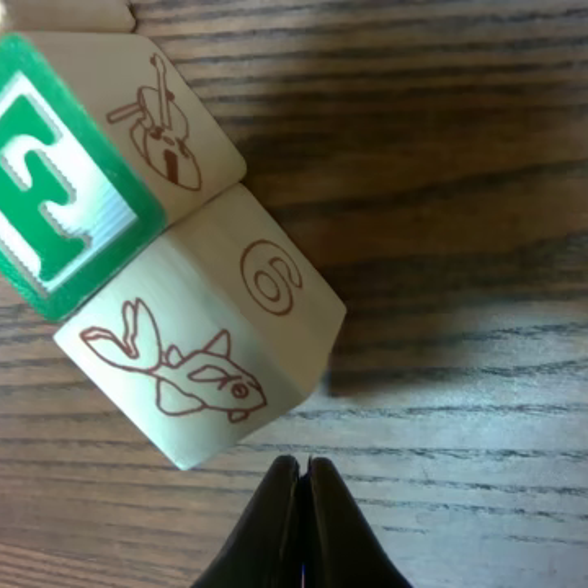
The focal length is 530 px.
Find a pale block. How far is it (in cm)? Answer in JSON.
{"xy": [201, 335], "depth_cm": 6.7}
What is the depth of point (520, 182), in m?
0.08
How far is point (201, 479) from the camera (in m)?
0.13
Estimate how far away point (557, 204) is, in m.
0.08
